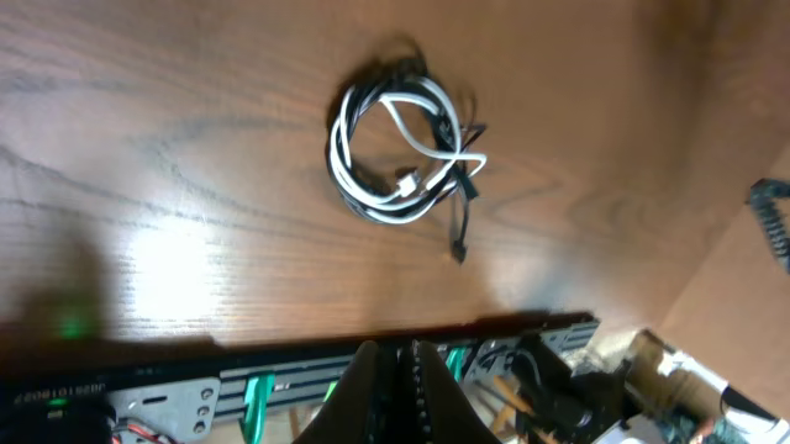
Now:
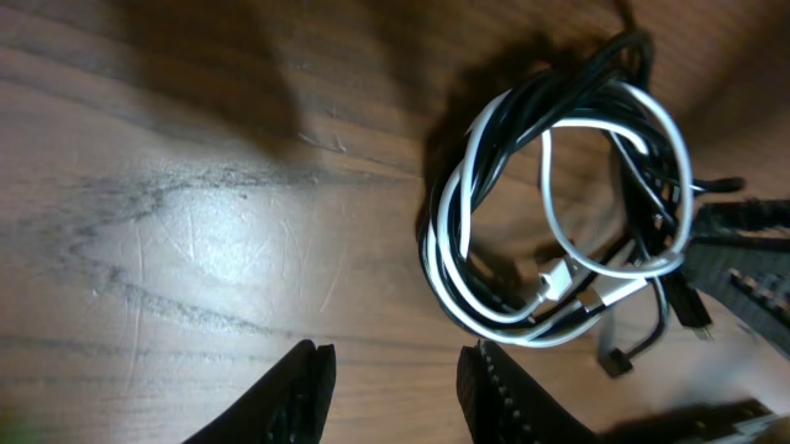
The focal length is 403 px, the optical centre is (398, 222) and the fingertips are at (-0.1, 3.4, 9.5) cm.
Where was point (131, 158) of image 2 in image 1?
[187, 108]
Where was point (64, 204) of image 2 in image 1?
[158, 129]
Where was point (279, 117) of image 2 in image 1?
[252, 93]
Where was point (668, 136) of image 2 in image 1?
[443, 105]
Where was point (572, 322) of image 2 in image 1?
[417, 206]
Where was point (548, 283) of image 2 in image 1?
[401, 186]
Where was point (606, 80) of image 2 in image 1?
[409, 76]
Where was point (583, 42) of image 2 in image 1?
[396, 61]
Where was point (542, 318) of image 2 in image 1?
[399, 203]
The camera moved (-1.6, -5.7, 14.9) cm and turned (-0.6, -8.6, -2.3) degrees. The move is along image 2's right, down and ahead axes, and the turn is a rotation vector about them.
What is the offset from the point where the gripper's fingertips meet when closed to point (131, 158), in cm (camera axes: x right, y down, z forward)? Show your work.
Same point in image 1: (187, 108)
Lens distortion: small
Without the rotation = (187, 108) rotated by (0.6, 8.6, 2.3) degrees = (263, 104)
Parallax in x = 263 - 131 = 132 px
Pixels from centre = 263 - 398 = -135 px
Depth = (focal length * move right - pixels from centre * move ahead) / parallax = (403 * (-1.6) - (-135) * 14.9) / 132 = (-644.8 - (-2011.5)) / 132 = 1366.7 / 132 = 10.4 cm
Right of the camera = (x - centre x) * depth / focal length = (131 - 398) * 10.4 / 403 = -6.9 cm
Down from the camera = (y - centre y) * depth / focal length = (158 - 222) * 10.4 / 403 = -1.7 cm
From the fingertips = (right, down, depth) - fingertips = (-6.9, -1.7, 10.4) - (-0.1, 3.4, 9.5) = (-6.8, -5.1, 0.9) cm
Between the fingers? no
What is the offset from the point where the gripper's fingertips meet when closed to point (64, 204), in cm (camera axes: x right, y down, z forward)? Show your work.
Same point in image 1: (158, 129)
Lens distortion: small
Without the rotation = (158, 129) rotated by (0.6, 8.6, 2.3) degrees = (237, 124)
Parallax in x = 237 - 64 = 173 px
Pixels from centre = 237 - 398 = -161 px
Depth = (focal length * move right - pixels from centre * move ahead) / parallax = (403 * (-1.6) - (-161) * 14.9) / 173 = (-644.8 - (-2398.9)) / 173 = 1754.1 / 173 = 10.1 cm
Right of the camera ≈ -8.5 cm
Down from the camera ≈ -0.5 cm
From the fingertips = (right, down, depth) - fingertips = (-8.5, -0.5, 10.1) - (-0.1, 3.4, 9.5) = (-8.4, -3.9, 0.6) cm
Between the fingers? no
